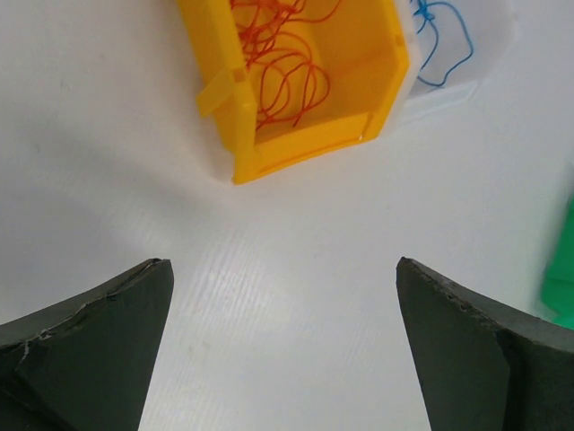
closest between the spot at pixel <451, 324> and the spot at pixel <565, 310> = The spot at pixel <451, 324>.
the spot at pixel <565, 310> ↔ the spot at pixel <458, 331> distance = 403 millimetres.
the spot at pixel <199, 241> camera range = 270 millimetres.
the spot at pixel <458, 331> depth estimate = 96 millimetres.
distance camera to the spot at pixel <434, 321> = 112 millimetres.
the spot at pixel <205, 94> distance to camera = 246 millimetres.
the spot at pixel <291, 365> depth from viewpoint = 301 millimetres.
